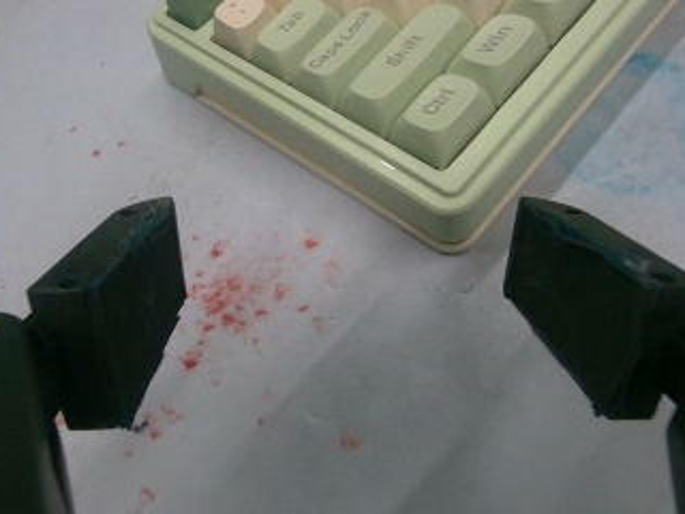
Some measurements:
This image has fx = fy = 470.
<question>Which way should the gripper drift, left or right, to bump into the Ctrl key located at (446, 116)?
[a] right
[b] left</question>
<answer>a</answer>
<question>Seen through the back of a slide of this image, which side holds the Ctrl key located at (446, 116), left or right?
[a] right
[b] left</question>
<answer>b</answer>
